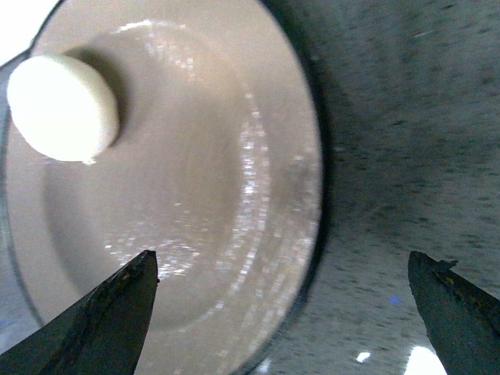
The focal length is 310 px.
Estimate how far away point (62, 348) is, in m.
0.060
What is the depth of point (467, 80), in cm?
12.5
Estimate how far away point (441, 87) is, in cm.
12.9
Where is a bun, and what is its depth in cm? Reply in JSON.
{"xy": [63, 108], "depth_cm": 17.3}
